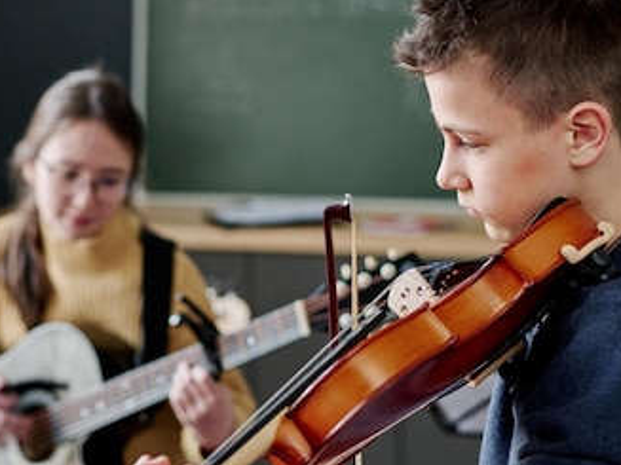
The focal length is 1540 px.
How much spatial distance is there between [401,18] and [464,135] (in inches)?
124

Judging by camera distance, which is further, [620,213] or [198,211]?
[198,211]

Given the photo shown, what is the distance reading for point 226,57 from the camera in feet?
14.6

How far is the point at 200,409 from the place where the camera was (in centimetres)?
220

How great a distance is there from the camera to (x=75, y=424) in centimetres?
244

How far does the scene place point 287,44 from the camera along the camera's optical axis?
14.5 feet

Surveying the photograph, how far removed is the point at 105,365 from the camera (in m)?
2.39

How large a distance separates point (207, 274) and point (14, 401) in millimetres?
1576

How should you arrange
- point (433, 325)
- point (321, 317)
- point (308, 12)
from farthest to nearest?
1. point (308, 12)
2. point (321, 317)
3. point (433, 325)

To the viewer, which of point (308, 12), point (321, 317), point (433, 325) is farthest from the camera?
point (308, 12)

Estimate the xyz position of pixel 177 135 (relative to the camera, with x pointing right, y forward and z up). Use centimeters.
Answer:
(-39, 448, 28)

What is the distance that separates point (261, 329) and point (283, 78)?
217cm

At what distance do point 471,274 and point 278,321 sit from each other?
1.13m

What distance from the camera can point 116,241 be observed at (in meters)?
2.40

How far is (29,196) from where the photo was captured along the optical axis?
2.48 m

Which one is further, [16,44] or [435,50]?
[16,44]

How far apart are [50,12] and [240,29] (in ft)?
2.08

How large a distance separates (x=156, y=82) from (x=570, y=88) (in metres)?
3.43

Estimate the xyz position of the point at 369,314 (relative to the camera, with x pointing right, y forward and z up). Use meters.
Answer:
(0.05, 1.27, -0.07)

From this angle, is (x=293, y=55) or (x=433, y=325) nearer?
(x=433, y=325)

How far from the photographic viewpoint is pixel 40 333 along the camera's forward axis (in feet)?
7.83

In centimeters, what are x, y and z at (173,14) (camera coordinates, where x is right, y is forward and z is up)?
(-40, 449, 64)

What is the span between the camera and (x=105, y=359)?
239 centimetres
